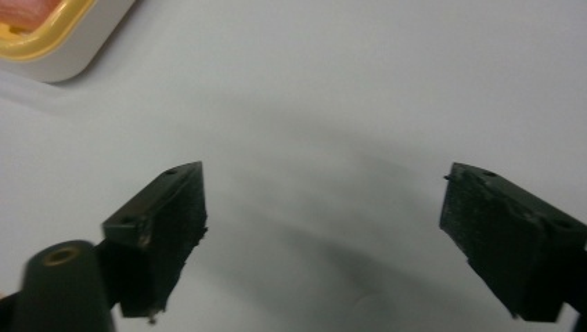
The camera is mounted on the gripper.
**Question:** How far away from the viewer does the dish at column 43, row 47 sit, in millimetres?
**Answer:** 159 mm

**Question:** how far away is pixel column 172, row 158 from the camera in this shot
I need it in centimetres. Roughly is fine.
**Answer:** 17 cm

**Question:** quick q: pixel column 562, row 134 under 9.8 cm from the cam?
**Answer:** No

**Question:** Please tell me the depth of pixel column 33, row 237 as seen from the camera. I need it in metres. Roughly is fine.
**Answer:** 0.16 m

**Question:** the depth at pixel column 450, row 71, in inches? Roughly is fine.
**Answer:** 7 in

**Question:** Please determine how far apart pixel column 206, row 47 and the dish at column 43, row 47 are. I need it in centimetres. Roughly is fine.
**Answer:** 9 cm

